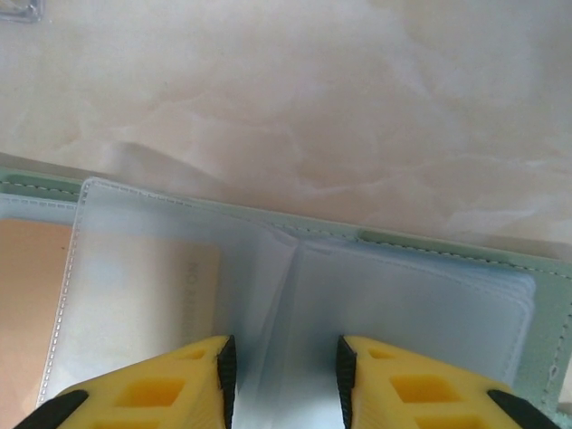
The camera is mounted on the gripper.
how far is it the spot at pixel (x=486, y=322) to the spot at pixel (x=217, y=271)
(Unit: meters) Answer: That's roughly 0.068 meters.
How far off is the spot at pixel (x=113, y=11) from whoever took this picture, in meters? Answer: The spot at pixel (x=113, y=11) sits about 0.084 meters away.
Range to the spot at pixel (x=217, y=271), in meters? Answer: It's 0.088 meters away.
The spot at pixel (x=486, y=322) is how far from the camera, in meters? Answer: 0.088 meters, roughly.
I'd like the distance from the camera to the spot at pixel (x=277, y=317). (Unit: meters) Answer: The spot at pixel (x=277, y=317) sits about 0.088 meters away.
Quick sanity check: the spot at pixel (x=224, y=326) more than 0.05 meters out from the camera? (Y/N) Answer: Y
